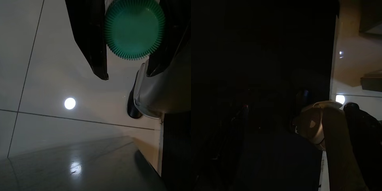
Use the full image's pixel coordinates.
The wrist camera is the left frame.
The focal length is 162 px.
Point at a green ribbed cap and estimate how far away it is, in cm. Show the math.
Position in the image: (134, 28)
Edges: (104, 29), (164, 29)
Size in the image = 164 - 104 = 60 px
Physical size ≈ 2.8 cm
Distance from the camera = focal length × physical size / size in the image = 162 × 2.8 / 60 = 7.6 cm
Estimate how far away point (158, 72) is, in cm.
10.3
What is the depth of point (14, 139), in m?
0.610
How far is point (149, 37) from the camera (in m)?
0.079
